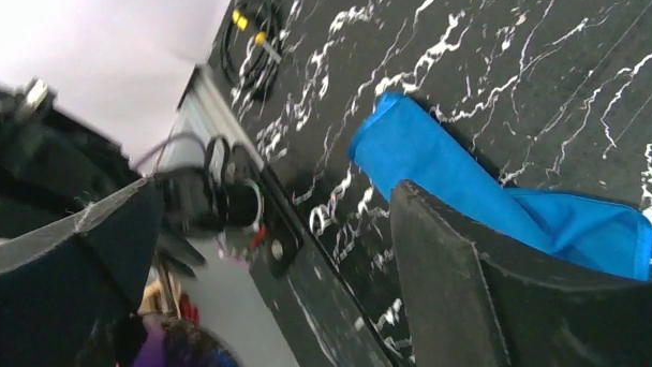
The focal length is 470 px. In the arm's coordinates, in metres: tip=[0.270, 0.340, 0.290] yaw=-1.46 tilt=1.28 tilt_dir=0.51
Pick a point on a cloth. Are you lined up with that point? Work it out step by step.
Cloth: pixel (592, 231)
Going straight down, the gripper lands at: (587, 205)
Gap right in the picture ≈ -0.002 m
Gap up in the picture ≈ -0.017 m
Picture right, in the arm's axes = (cos(yaw), sin(yaw)) = (cos(-1.46), sin(-1.46)) = (0.111, -0.994)
Picture up, in the arm's axes = (-sin(yaw), cos(yaw)) = (0.994, 0.111)
Move = gap right × picture right + gap up × picture up = -0.002 × (0.111, -0.994) + (-0.017) × (0.994, 0.111) = (-0.017, 0.000) m
Goal = tip + move = (0.270, 0.340) + (-0.017, 0.000) = (0.253, 0.340) m
Distance to move = √((-0.017)² + 0.000²) = 0.017 m
Lined up (within 0.02 m)? 0.017 < 0.02, so yes
